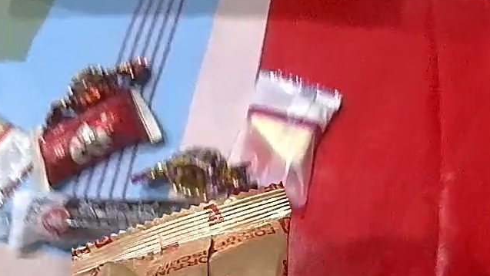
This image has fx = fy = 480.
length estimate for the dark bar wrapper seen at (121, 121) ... 2 in
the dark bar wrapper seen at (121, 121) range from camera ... 9 in
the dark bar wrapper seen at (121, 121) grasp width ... 1 in
